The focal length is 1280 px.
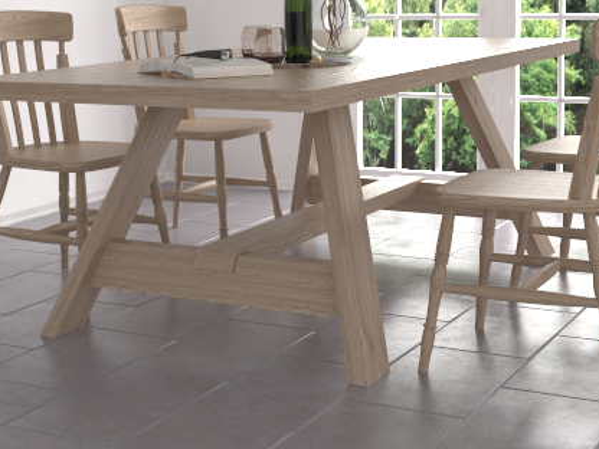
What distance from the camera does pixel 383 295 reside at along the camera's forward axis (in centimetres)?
404

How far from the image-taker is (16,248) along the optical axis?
15.6ft

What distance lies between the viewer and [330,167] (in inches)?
131

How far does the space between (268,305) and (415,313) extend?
25.0 inches

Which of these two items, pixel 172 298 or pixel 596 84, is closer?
pixel 596 84

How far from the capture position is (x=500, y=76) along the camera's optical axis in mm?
5671

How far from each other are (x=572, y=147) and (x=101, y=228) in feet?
4.86

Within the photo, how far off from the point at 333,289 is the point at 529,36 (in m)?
2.67

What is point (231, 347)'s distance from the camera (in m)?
3.49

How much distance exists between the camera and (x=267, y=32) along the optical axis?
3.49 metres

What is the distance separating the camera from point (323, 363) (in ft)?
11.0

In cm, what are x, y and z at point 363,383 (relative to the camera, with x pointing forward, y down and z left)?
(317, 39, -15)

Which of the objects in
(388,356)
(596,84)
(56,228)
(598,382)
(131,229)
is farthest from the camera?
(131,229)

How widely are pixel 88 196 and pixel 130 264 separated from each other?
2.21 m

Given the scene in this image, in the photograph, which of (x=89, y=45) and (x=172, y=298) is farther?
(x=89, y=45)

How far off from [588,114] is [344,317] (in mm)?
772

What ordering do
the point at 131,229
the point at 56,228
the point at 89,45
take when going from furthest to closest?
the point at 89,45 > the point at 131,229 > the point at 56,228

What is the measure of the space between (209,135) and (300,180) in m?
0.48

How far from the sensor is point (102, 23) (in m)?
5.70

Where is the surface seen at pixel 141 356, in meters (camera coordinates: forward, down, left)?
(3.41, 0.35, 0.42)

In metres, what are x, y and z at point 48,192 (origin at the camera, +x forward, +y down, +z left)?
(5.45, -0.14, 1.08)

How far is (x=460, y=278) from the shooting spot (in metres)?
4.26
